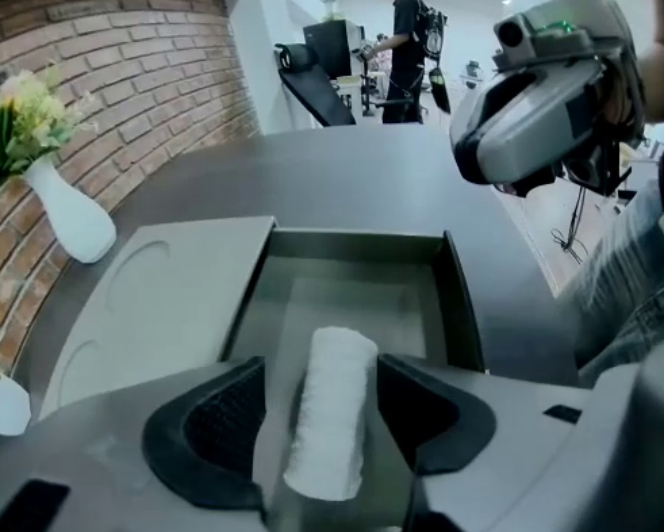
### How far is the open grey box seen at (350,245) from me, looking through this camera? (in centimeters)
16.6 cm.

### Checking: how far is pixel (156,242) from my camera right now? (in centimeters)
16.1 cm.

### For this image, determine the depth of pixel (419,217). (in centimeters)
21.9 cm.

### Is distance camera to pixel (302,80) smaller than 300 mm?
No.

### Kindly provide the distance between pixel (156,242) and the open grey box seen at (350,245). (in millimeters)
188 mm.

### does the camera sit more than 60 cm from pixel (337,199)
No.

